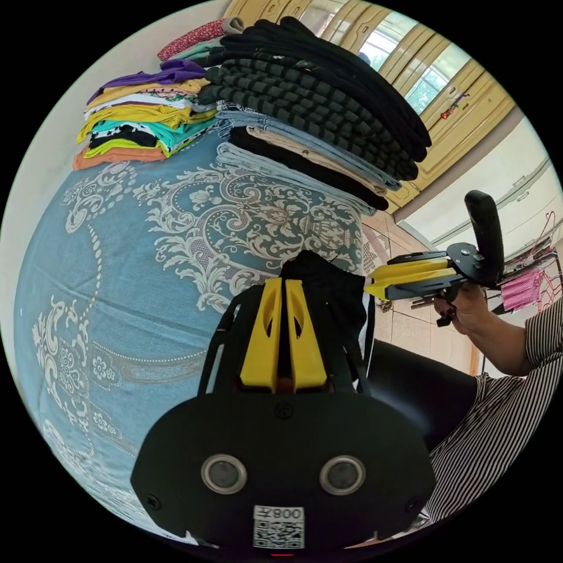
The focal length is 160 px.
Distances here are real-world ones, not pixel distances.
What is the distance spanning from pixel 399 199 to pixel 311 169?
170.4cm

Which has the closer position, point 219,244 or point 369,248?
point 219,244

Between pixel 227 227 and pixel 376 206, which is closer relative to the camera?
pixel 227 227

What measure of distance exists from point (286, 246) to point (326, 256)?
3.33 inches

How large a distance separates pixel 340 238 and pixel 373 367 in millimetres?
278

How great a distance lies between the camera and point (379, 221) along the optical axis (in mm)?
1510

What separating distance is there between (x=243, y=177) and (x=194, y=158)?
0.162 m

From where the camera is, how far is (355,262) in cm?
33.6

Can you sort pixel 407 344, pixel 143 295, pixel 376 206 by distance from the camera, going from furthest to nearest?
pixel 407 344
pixel 376 206
pixel 143 295

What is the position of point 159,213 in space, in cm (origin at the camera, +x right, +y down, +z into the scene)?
(-25.2, -14.8, 25.8)

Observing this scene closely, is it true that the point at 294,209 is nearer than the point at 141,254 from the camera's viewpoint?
No

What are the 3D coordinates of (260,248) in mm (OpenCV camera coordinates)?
(-44, -67, 292)

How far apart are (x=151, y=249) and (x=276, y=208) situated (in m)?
0.262

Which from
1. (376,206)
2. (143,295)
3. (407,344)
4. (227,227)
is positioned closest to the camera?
(143,295)

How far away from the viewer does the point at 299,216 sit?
33.8 centimetres

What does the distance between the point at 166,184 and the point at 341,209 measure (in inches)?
16.96

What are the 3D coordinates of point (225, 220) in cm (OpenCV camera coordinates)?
(-11.3, -12.7, 29.1)

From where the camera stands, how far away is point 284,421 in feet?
0.144

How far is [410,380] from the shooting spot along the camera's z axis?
239mm

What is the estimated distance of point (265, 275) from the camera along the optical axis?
0.280m

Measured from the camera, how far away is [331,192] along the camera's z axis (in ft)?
1.206

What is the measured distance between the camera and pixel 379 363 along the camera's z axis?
0.275m

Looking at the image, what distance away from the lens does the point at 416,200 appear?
1.329 meters
